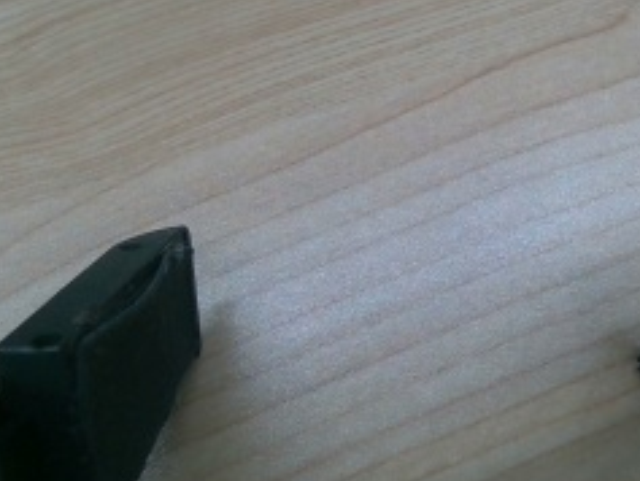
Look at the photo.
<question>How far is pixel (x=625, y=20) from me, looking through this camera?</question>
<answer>13.9 centimeters from the camera.</answer>
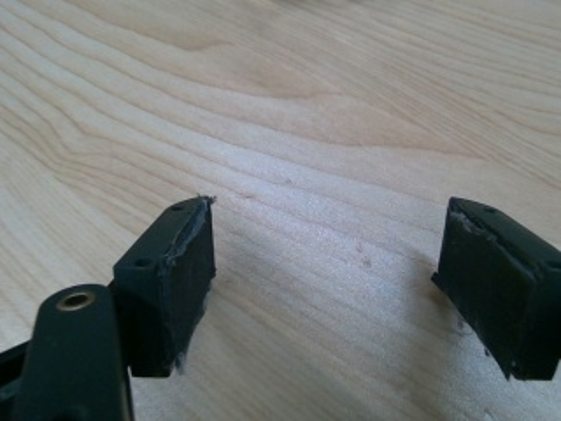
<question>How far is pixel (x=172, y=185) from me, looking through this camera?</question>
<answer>12.8 centimeters from the camera.</answer>
